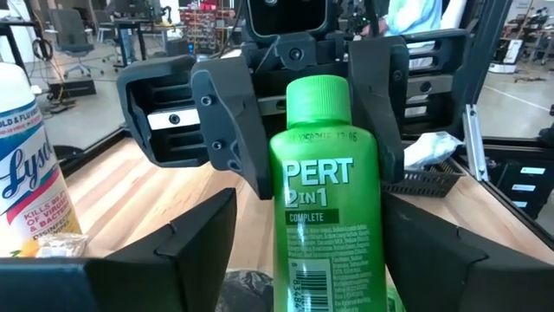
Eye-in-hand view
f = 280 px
- From where the fingers are now, what move reaches the green Pert shampoo bottle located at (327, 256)? Give all three directions. Report lengths in cm. Reply in plain English.
- Go 0.5 cm to the right, 0.2 cm down and 2.7 cm back.
